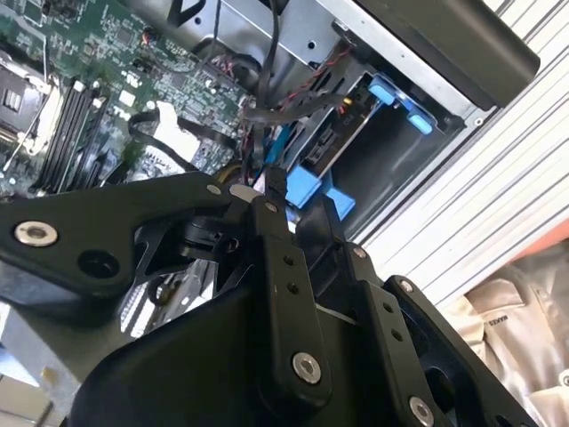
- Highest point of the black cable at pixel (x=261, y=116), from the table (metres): 0.186
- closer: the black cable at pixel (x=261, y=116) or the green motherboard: black cable
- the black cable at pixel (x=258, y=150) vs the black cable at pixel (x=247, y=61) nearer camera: black cable at pixel (x=258, y=150)
